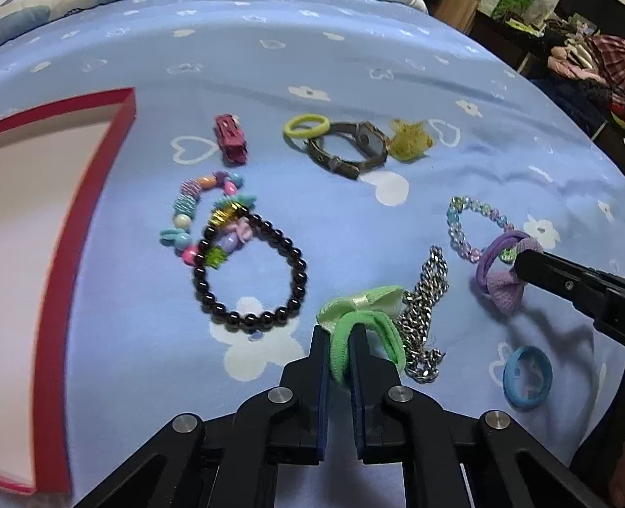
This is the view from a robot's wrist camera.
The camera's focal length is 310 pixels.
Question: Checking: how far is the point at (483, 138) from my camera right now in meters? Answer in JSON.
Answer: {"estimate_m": 0.250}

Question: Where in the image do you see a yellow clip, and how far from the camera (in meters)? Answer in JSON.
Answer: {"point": [409, 138], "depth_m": 0.203}

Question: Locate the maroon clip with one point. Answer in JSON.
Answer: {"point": [231, 138]}

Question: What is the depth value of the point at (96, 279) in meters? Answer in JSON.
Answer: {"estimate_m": 0.119}

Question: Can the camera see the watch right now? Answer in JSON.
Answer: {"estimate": true}

